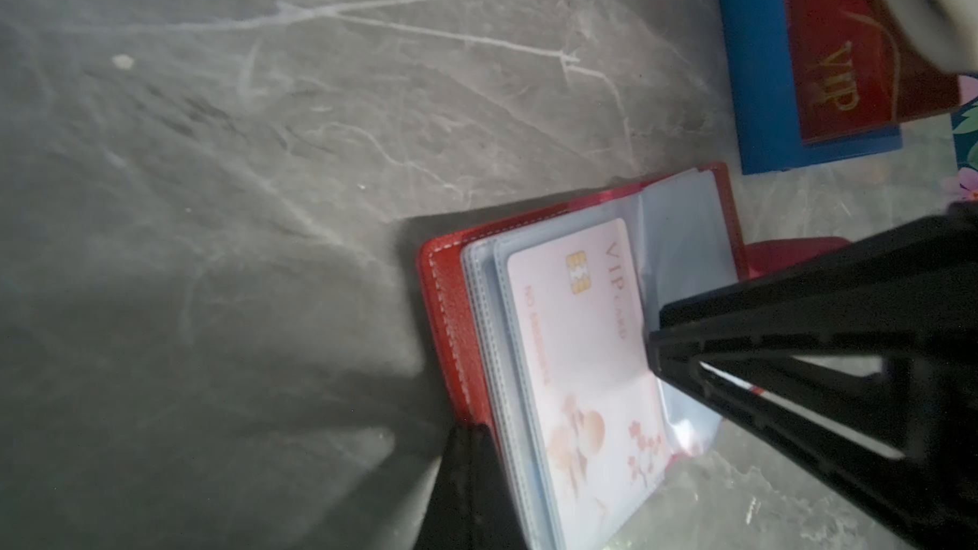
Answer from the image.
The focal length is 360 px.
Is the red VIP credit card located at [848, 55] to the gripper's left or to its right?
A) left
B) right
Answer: B) right
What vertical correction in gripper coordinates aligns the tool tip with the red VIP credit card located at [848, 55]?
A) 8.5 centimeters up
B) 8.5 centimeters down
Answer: A) 8.5 centimeters up
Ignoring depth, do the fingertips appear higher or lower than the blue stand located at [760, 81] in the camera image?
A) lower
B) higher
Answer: A) lower
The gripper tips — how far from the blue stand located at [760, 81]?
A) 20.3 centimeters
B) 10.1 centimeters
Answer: A) 20.3 centimeters
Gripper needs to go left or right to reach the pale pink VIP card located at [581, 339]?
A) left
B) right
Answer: B) right
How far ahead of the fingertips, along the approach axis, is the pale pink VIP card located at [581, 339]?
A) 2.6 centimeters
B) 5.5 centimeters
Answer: A) 2.6 centimeters
